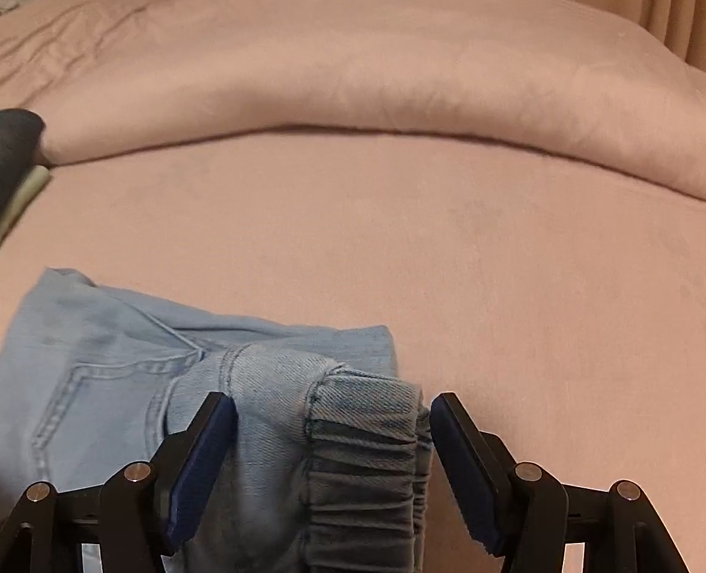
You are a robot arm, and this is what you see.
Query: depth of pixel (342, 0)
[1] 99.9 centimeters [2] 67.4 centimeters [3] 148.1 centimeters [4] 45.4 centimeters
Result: 4
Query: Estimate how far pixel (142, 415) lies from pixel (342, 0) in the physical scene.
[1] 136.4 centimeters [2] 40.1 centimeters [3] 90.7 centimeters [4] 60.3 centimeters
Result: 4
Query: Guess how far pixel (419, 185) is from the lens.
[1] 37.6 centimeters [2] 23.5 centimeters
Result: 2
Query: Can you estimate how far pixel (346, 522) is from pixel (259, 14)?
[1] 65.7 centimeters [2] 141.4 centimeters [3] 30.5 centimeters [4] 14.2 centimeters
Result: 1
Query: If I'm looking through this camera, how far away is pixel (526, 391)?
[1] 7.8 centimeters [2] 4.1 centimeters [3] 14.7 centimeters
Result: 3
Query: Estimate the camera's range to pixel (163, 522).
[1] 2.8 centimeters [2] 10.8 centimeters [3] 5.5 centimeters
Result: 3
